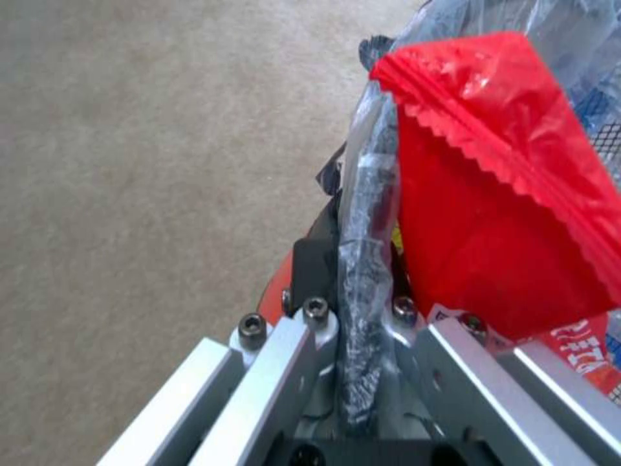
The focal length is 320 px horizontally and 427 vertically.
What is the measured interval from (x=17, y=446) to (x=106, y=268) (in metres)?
0.170

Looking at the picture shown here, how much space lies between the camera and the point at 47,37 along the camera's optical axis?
57.9 cm

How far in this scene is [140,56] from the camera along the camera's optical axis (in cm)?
62.4

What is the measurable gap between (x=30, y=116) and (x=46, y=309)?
26.3cm

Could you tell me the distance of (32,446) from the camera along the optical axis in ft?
1.107

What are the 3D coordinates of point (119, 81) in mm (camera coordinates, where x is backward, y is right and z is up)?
(-582, -353, 206)

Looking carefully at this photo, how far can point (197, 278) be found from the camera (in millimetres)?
467

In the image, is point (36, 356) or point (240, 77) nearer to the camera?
point (36, 356)

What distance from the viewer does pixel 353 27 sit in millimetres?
905

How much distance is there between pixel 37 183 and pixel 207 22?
441 millimetres

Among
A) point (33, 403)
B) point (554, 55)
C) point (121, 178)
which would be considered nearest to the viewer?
point (554, 55)

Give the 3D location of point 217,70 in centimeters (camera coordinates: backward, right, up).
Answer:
(-66.8, -19.7, 25.2)

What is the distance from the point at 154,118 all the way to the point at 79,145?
0.122 m

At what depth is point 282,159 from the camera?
61.5 cm

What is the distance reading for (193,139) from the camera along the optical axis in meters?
0.574

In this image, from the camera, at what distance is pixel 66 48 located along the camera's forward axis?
581mm

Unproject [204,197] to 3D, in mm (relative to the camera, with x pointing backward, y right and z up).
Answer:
(-528, -177, 41)

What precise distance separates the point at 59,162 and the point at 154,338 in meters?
0.267

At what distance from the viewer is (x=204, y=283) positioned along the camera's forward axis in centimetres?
46.7

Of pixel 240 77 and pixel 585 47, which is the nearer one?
pixel 585 47

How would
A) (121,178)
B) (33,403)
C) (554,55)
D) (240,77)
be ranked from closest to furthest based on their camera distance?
(554,55) < (33,403) < (121,178) < (240,77)

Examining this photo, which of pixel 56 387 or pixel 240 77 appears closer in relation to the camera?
pixel 56 387

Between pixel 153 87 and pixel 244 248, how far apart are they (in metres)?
0.311
